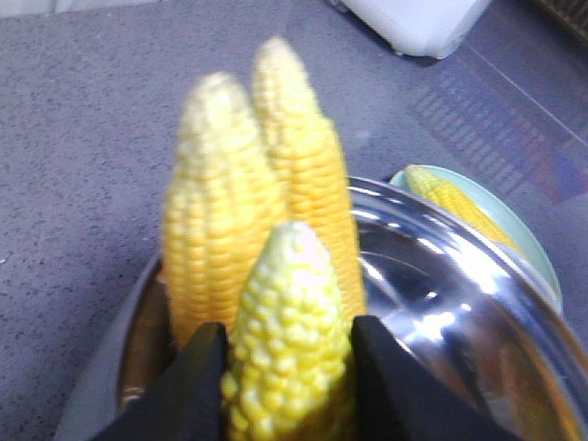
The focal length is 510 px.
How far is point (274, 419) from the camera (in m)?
0.076
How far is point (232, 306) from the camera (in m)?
0.153
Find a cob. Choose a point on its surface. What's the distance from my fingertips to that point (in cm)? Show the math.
Where the fingertips would meet: pixel (288, 354), depth ≈ 12.0 cm
Cob: pixel (288, 383), depth ≈ 9.2 cm
Ahead = object depth - fingertip depth = 9.2 - 12.0 = -2.8 cm
Right of the fingertips ≈ 0.0 cm
Down from the fingertips ≈ -0.2 cm
Total distance = √(ahead² + right² + down²) = √((-2.8)² + 0.0² + (-0.2)²) = 2.8 cm
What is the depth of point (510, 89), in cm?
86.0
